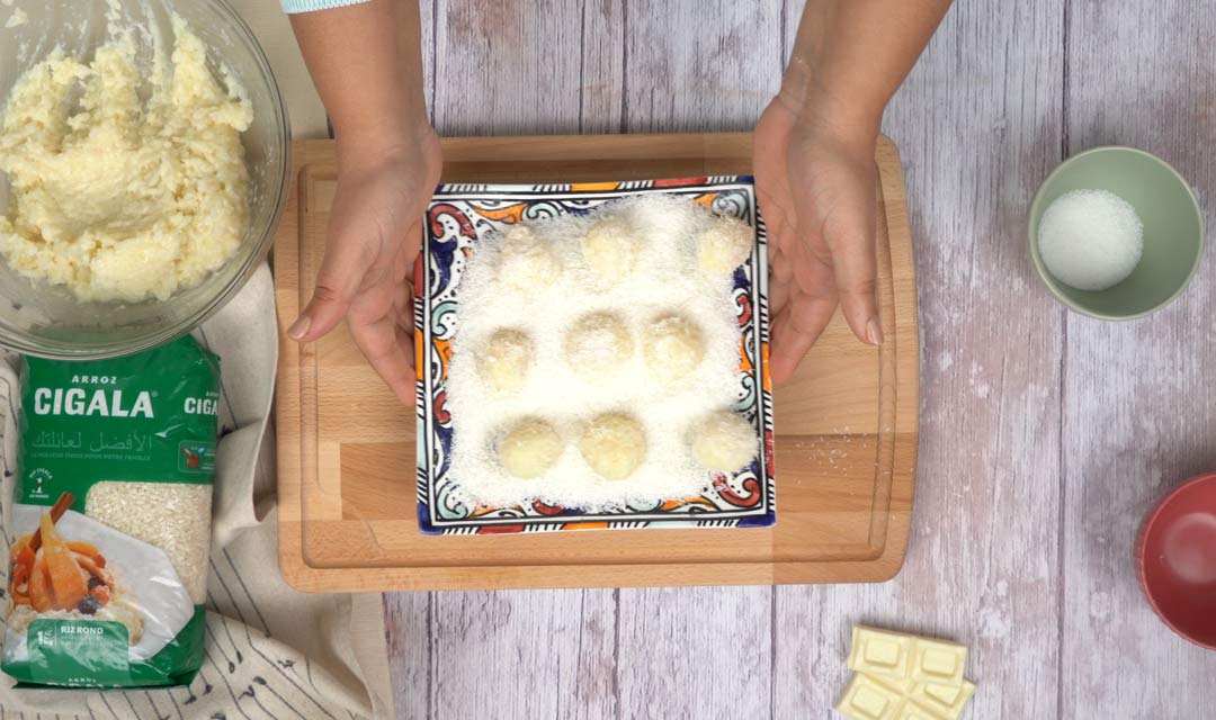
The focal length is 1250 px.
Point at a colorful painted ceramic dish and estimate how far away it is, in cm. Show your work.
Location: (439, 332)
Edge pixels: (420, 259), (772, 477)
Apparent size = √((772 - 420)² + (477 - 259)²) = 414 px
Real size ≈ 25.3 cm
Distance from the camera = focal length · real size / apparent size = 1250 · 25.3 / 414 = 76.4 cm
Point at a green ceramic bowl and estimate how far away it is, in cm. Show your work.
Location: (1153, 212)
Edge pixels: (1103, 147), (1154, 309)
Apparent size = √((1154 - 1103)² + (309 - 147)²) = 170 px
Real size ≈ 11.1 cm
Distance from the camera = focal length · real size / apparent size = 1250 · 11.1 / 170 = 81.6 cm
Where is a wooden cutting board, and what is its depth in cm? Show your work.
Location: (376, 430)
Edge pixels: (278, 415), (915, 420)
Apparent size = √((915 - 278)² + (420 - 415)²) = 637 px
Real size ≈ 40.8 cm
Distance from the camera = focal length · real size / apparent size = 1250 · 40.8 / 637 = 80.1 cm
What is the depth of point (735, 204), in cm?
76.8
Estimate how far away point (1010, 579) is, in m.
0.849
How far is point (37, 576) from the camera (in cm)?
76.0
